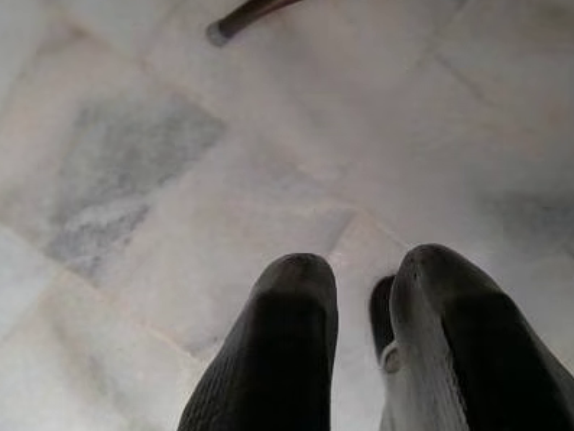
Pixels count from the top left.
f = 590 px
> If I drew a straight line from the surface at (42,249) to the pale marble tile floor at (71,172), how long would it be in centimetres?
9.7
> Say whether the pale marble tile floor at (71,172) is located less than 30 centimeters from the camera that shot this. Reply YES or NO.
NO
> Please estimate how far the surface at (112,64) lies from the surface at (541,19). Report lengths in centimetres.
49.8
